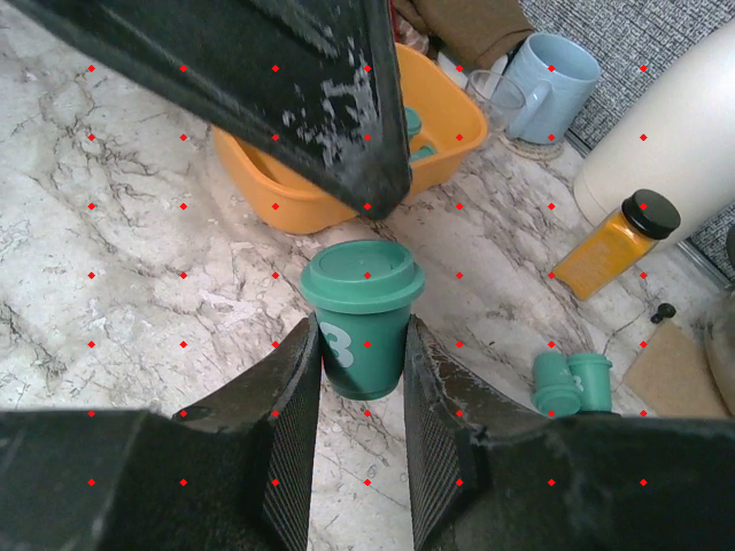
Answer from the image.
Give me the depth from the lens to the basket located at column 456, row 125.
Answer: 45.7 cm
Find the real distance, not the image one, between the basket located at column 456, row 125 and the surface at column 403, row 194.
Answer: 38.9 cm
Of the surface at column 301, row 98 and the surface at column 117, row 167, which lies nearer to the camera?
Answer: The surface at column 301, row 98
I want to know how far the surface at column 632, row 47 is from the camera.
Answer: 54.2 cm
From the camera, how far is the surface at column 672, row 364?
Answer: 40.4 cm
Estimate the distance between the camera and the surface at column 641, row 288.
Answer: 45.8 cm
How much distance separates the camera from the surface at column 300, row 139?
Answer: 9.1 cm
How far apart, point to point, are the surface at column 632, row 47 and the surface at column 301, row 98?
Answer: 61.3 cm
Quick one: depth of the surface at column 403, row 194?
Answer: 10.2 cm
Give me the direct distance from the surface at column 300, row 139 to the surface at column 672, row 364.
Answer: 43.8 cm
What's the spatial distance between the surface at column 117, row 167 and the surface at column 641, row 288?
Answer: 50.6 cm
